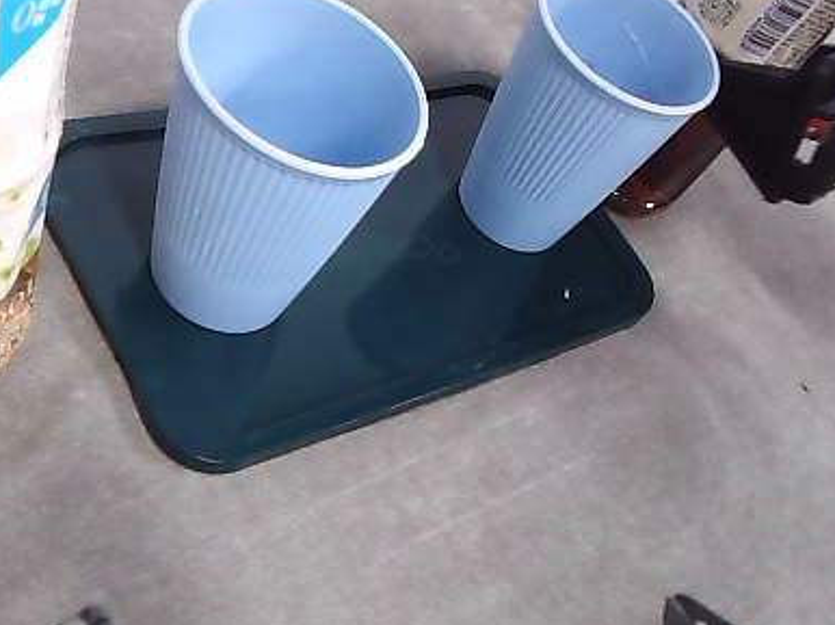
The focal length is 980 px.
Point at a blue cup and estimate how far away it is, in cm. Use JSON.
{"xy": [593, 135], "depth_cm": 39.9}
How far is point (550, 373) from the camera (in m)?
0.447
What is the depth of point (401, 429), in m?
0.398
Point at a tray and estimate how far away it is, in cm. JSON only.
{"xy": [420, 312], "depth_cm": 42.9}
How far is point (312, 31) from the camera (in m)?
0.342
